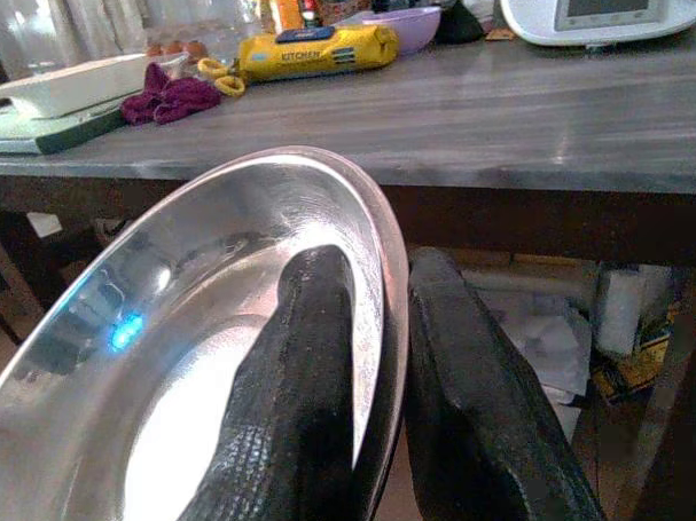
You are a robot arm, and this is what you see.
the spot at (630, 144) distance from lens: 30.3 cm
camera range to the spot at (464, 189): 33.9 cm
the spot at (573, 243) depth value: 34.2 cm
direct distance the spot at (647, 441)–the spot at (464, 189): 35.8 cm
